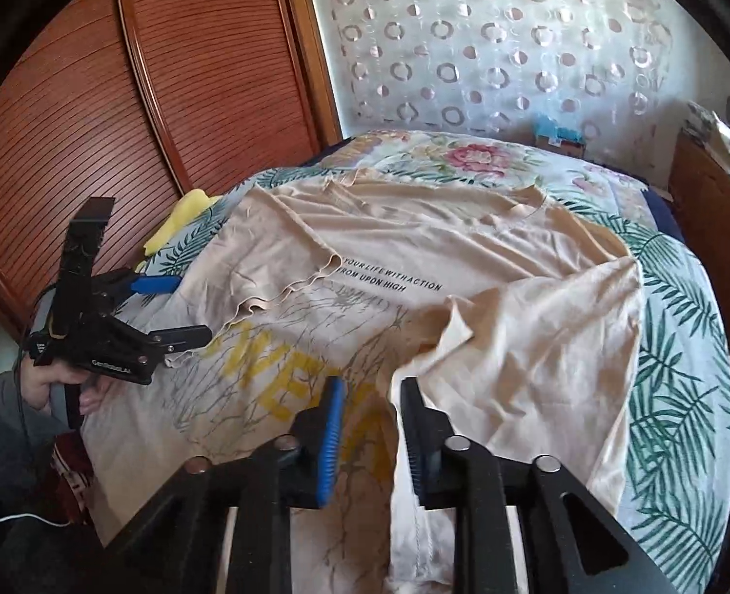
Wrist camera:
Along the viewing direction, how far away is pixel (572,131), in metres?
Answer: 1.255 metres
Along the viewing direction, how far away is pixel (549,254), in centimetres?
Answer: 20.7 centimetres
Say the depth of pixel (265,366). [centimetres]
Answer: 18.5 centimetres
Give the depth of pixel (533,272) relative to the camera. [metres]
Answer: 0.198 metres
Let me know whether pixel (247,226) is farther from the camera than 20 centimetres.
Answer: Yes
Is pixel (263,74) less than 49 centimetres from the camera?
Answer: No
